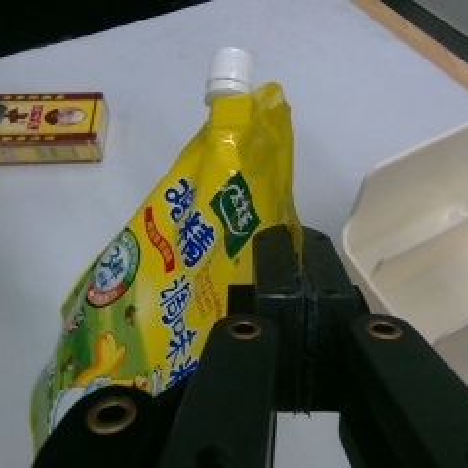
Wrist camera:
[INFO] the white cap width: 1.8 cm
[INFO] sensor-to-yellow spout pouch distance: 18.3 cm
